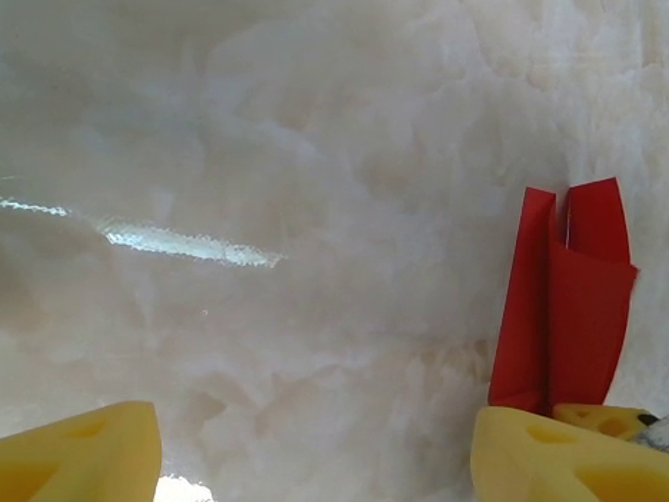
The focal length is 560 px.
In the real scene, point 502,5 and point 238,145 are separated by thirteen centimetres, point to point.
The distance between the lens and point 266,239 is fifteen centimetres.
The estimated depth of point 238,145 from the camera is fourteen centimetres.
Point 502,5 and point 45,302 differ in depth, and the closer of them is point 45,302.
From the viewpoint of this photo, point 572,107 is twenty-six centimetres away.
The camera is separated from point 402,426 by twenty-one centimetres.
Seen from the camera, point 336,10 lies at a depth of fifteen centimetres.
